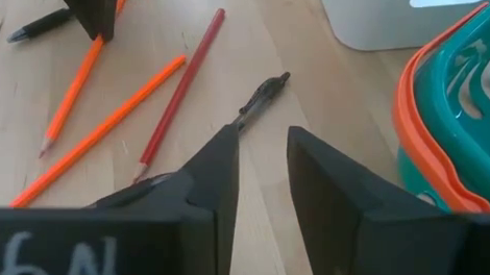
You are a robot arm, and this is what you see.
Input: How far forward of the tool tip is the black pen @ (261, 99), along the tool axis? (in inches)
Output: About 5.4 in.
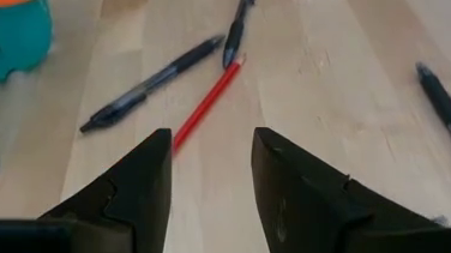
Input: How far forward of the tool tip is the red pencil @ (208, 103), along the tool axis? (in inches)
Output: About 6.8 in.
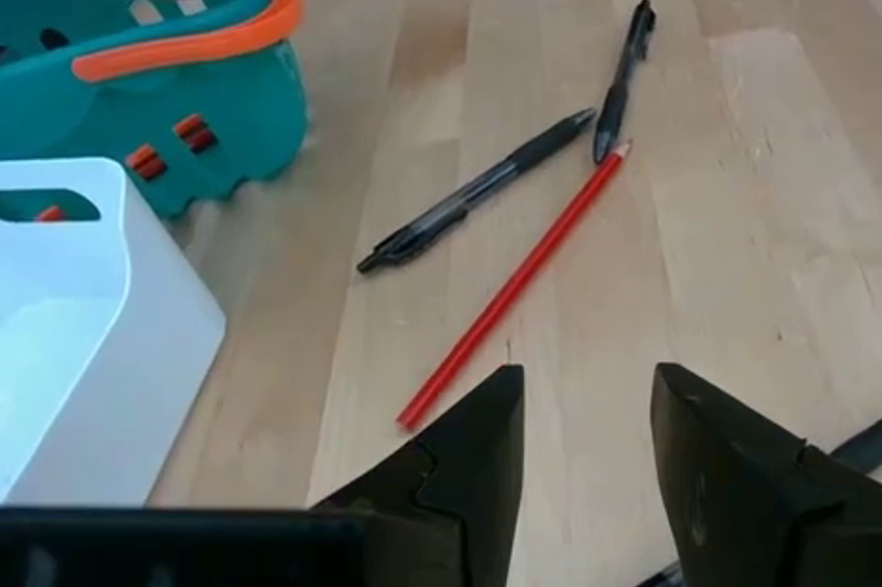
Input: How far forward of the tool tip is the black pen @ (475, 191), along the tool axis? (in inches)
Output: About 7.8 in.
